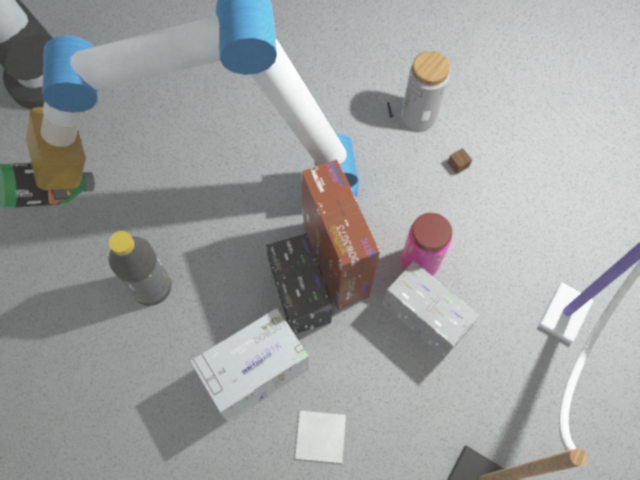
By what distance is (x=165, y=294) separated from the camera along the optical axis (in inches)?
41.63

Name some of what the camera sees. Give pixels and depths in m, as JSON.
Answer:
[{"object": "tile", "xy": [320, 437], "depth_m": 0.986}, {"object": "cube", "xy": [459, 161], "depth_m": 1.137}]

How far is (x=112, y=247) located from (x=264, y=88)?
294mm

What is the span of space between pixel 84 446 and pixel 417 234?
570 millimetres

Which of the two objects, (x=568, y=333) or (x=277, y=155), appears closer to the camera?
(x=568, y=333)

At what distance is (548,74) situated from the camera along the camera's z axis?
1.239 metres

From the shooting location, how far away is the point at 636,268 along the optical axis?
0.771 meters

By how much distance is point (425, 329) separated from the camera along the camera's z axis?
997mm

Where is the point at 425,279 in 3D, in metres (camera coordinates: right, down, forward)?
(0.155, 0.058, 0.999)

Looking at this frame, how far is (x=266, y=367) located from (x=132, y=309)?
0.853ft

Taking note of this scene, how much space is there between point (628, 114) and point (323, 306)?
2.191ft

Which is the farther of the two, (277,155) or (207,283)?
(277,155)

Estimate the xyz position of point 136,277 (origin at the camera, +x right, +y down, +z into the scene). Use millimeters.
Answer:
(-256, 52, 947)

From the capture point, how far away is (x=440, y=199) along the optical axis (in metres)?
1.140

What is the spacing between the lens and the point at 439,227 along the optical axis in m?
0.978

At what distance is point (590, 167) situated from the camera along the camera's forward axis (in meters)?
1.165

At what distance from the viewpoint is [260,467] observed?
3.191ft
